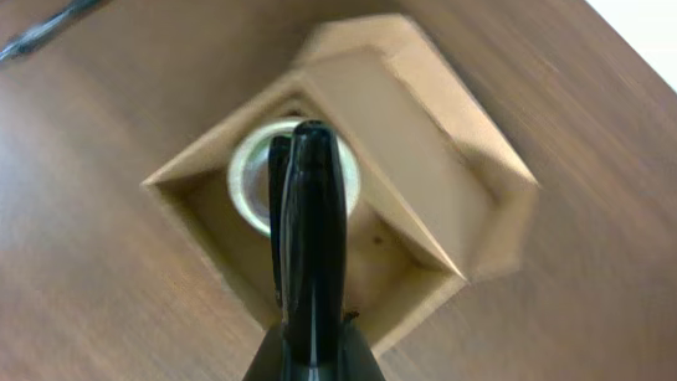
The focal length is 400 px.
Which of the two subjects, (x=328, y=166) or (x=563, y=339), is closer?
(x=328, y=166)

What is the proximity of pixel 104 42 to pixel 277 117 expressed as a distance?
0.655ft

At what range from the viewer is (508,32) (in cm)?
42.0

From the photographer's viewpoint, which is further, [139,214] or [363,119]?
[139,214]

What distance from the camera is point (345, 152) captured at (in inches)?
11.49

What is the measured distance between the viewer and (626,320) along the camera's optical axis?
0.412 m

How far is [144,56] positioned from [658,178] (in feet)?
1.730

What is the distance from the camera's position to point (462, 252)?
12.07 inches

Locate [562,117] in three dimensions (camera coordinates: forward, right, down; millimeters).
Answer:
(420, 227, -75)

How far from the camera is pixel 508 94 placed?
415 millimetres

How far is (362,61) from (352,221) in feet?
0.480

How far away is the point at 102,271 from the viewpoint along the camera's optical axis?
1.144ft

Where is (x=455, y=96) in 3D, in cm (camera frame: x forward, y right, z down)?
(36.7, 10.4, -8.5)

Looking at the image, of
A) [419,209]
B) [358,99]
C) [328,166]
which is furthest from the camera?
[358,99]

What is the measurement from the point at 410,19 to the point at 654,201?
31.1cm

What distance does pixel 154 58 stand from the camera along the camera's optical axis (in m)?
0.371

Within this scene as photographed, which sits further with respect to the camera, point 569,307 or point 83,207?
point 569,307

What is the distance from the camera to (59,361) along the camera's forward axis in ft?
1.108

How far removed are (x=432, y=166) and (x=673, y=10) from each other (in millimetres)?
267

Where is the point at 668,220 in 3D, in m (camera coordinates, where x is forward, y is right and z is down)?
(0.426, 0.337, 0.030)

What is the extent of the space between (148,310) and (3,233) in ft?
0.479

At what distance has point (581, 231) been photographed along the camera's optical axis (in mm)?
413

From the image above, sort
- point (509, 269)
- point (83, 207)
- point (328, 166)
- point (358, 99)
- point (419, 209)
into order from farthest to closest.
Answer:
point (509, 269) → point (83, 207) → point (358, 99) → point (419, 209) → point (328, 166)
